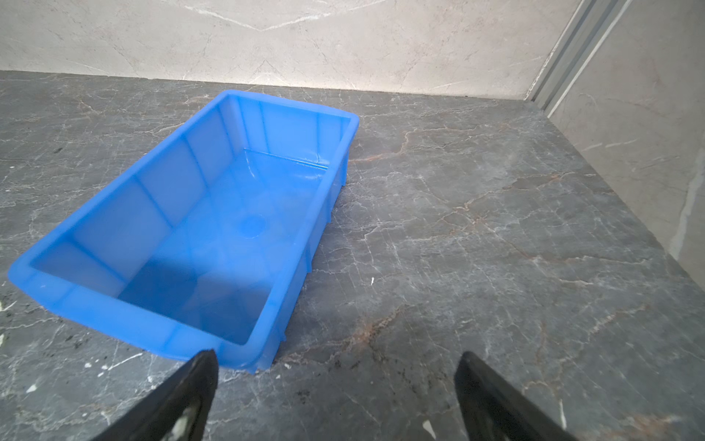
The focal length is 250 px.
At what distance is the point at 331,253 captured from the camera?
0.20 meters

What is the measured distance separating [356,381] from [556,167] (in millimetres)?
310

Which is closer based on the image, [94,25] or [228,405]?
[228,405]

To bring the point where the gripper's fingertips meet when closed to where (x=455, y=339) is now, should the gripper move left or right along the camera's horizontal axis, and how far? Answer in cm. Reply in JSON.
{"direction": "right", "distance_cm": 7.7}

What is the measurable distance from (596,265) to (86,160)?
19.35 inches

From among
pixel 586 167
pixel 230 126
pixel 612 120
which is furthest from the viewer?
pixel 612 120

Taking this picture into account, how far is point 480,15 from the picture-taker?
338 mm

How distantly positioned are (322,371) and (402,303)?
6.9 cm

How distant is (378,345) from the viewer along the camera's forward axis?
0.528 feet

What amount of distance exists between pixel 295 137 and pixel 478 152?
0.706 ft

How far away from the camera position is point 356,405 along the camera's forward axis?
0.463 ft

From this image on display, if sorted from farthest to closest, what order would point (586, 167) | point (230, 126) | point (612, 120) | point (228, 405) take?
1. point (612, 120)
2. point (586, 167)
3. point (230, 126)
4. point (228, 405)

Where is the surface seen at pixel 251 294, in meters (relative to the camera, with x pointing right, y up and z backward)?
(-0.064, -0.050, -0.175)

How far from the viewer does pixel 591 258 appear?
8.21 inches

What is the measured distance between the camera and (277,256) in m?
0.19

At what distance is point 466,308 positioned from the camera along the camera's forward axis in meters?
0.18

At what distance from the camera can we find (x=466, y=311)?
0.18 meters

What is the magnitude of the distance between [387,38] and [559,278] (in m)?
0.35

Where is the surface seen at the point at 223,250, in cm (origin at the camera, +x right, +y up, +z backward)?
(-9.4, -2.3, -19.6)

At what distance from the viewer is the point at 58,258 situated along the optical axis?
13.1 centimetres

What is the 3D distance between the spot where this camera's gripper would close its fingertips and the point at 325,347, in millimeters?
71

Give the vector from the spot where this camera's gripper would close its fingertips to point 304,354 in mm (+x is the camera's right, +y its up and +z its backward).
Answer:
(-23, -30, -62)

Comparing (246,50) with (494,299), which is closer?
(494,299)

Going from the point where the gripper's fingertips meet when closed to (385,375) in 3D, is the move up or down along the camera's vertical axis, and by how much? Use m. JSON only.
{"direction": "down", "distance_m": 0.039}

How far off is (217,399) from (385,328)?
0.11 metres

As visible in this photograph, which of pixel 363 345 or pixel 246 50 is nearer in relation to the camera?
pixel 363 345

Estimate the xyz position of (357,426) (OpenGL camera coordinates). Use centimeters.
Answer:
(0.8, -10.7, -13.6)
